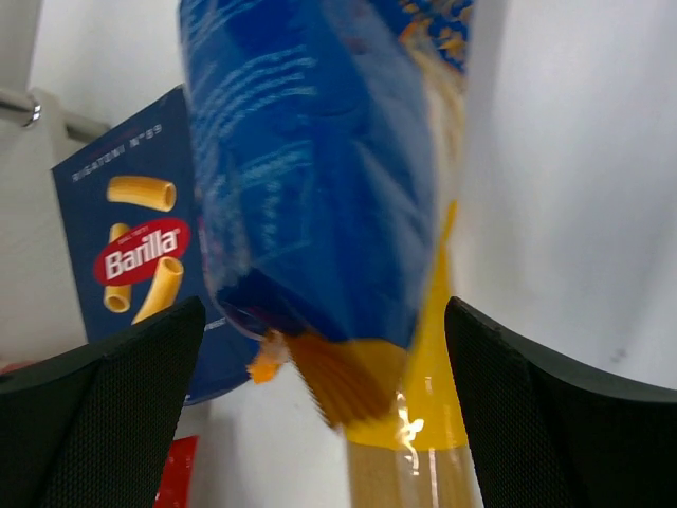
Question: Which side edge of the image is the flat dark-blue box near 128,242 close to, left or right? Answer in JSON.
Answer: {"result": "left"}

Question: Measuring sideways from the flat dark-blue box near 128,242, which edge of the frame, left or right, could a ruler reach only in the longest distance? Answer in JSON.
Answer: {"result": "right"}

